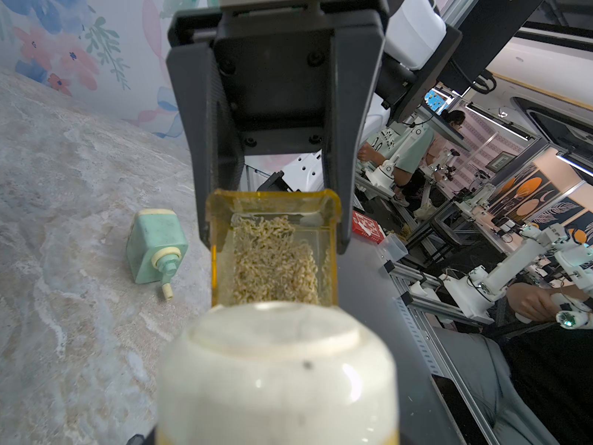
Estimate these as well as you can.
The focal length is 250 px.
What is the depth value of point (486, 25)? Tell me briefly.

Estimated at 73.3 centimetres.

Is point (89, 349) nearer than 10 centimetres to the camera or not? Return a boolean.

False

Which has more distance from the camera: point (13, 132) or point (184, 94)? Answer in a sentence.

It's point (13, 132).

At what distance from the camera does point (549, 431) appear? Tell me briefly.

About 72.3 centimetres from the camera.

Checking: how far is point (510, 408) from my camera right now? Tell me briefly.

About 74.5 centimetres.

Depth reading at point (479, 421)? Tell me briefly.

Depth: 55.5 centimetres.

